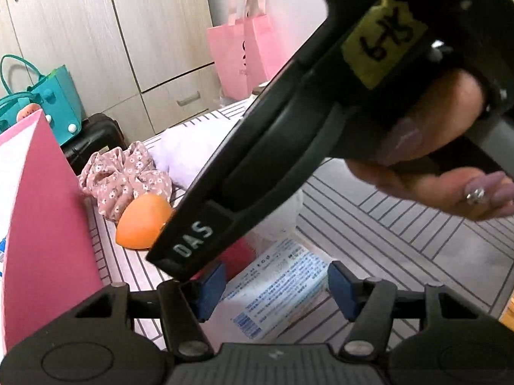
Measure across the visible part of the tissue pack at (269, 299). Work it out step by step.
Actual size ~ 4.2 cm
Edge pixels: (243, 270), (290, 323)
Apparent size = sqrt((290 - 243)**2 + (323 - 270)**2) = 71 px
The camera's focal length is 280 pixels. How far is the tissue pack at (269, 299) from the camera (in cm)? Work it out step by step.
Distance = focal length * actual size / apparent size = 280 * 4.2 / 71 = 16.6 cm
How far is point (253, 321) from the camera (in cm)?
14.7
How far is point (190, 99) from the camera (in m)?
1.062
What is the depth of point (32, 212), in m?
0.113
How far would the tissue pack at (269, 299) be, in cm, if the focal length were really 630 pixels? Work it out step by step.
Distance = focal length * actual size / apparent size = 630 * 4.2 / 71 = 37.3 cm
